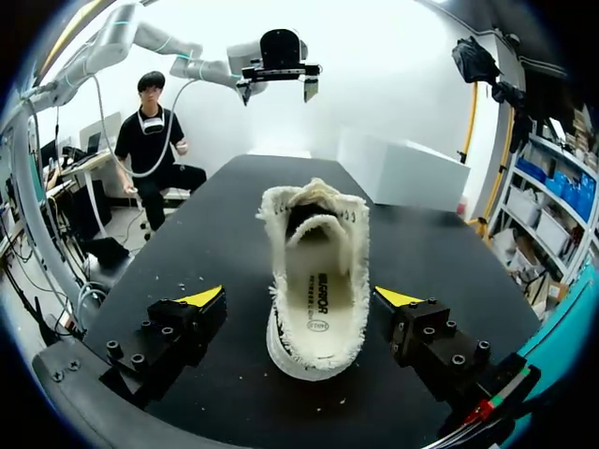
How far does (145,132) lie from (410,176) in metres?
1.41

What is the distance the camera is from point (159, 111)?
3.062 feet

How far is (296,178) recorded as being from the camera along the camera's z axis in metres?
0.51

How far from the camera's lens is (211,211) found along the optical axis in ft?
1.07

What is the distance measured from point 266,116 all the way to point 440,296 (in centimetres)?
157.4

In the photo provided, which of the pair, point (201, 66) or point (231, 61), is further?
point (201, 66)

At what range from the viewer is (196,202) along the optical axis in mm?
350

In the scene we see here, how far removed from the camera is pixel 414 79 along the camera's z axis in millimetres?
1161

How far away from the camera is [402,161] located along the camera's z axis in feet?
1.20

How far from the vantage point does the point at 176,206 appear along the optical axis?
5.575ft

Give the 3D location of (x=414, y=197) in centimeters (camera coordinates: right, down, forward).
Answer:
(27.1, -5.8, 41.3)

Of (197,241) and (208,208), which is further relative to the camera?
(208,208)

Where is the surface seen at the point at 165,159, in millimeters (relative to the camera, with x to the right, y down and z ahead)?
(-917, -425, 1066)

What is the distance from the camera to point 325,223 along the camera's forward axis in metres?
0.16

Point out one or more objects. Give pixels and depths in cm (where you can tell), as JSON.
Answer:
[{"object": "tongue", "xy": [314, 230]}, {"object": "shoe", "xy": [316, 281], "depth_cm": 18.0}, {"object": "insole", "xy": [318, 314], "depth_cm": 14.9}]

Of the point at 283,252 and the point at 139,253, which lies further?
the point at 139,253

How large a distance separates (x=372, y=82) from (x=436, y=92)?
66.4cm

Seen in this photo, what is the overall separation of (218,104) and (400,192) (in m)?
1.55
